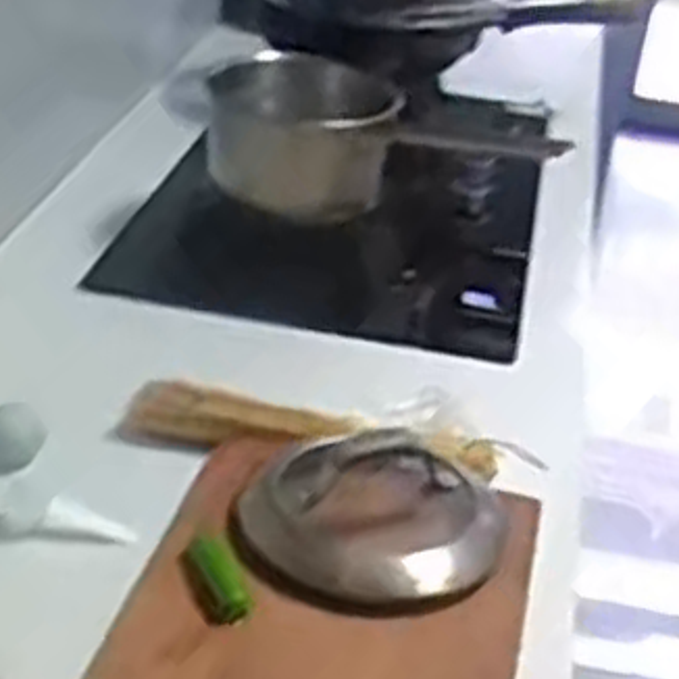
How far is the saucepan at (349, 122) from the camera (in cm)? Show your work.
Endpoints: (232, 59), (541, 161)
True span: about 33.6 cm
Span in the image = sqrt((541 - 232)^2 + (161 - 59)^2) = 325 px
Focal length: about 1310 px
Distance = focal length * true span / span in the image = 1310 * 33.6 / 325 = 135.4 cm
